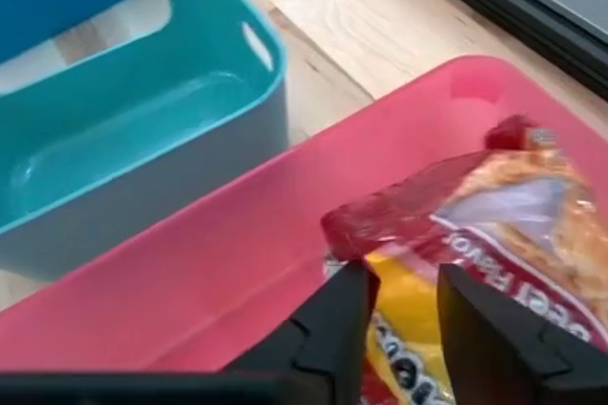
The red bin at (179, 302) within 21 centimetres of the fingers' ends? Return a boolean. true
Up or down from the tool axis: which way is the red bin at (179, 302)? down
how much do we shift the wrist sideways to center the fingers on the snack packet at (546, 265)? 4 centimetres right
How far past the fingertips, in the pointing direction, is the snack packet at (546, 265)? approx. 1 centimetre
